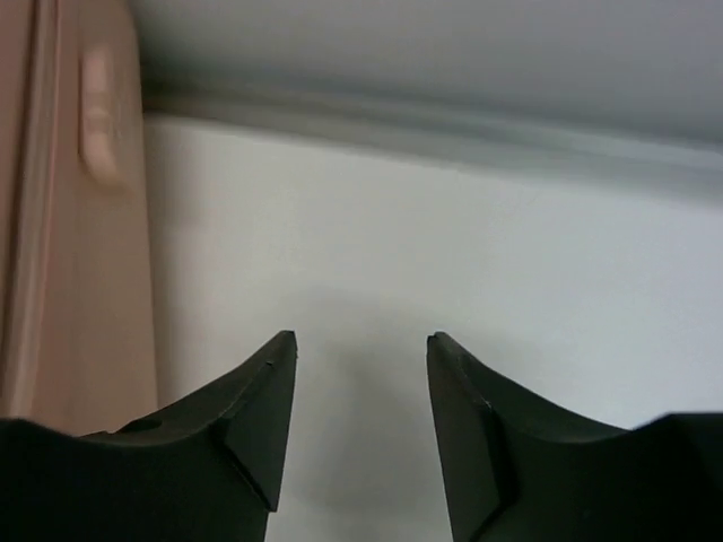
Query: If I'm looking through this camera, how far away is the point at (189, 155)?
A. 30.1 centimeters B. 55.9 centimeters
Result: A
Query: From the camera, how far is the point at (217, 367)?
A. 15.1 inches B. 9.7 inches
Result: B
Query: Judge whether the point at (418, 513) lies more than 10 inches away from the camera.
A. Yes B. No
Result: B
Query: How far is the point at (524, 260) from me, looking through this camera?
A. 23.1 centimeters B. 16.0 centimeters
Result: A
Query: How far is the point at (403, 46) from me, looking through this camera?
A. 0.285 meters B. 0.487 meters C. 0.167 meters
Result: A
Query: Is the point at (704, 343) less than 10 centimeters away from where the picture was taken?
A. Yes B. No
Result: B
